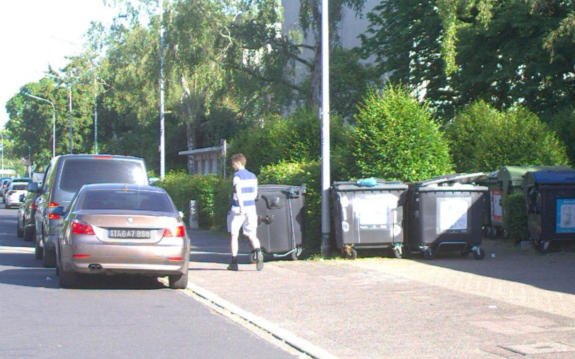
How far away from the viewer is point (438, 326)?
16.4m

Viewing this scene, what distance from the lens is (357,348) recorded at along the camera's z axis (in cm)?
1490

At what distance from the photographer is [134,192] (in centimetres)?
2270

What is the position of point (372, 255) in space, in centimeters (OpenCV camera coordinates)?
(148, 132, 2794)

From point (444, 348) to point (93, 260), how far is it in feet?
26.4

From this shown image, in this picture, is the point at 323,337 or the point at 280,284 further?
the point at 280,284

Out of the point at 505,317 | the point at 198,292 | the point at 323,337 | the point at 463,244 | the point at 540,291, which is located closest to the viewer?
the point at 323,337

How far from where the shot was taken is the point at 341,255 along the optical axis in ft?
90.7

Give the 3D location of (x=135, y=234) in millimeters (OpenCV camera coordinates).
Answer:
(-2060, 737, 21699)

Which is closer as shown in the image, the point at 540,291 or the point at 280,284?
the point at 540,291

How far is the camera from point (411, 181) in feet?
90.7

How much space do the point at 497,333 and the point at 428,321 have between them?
139 centimetres

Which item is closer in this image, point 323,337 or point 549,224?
point 323,337

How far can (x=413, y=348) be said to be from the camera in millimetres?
14769

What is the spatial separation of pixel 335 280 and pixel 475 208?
4.50 m

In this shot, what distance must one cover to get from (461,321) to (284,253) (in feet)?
35.9

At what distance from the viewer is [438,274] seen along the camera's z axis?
23.9 meters

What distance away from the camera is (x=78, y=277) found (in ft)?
72.9

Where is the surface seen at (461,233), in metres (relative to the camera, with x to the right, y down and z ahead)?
(2.89, 0.90, 26.74)

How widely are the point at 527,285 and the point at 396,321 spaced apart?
472 centimetres

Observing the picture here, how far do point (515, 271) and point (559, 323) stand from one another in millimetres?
8702

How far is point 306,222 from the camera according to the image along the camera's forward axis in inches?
1084

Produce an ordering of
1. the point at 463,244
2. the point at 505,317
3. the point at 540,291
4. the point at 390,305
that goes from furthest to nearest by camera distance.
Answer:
the point at 463,244 > the point at 540,291 > the point at 390,305 > the point at 505,317
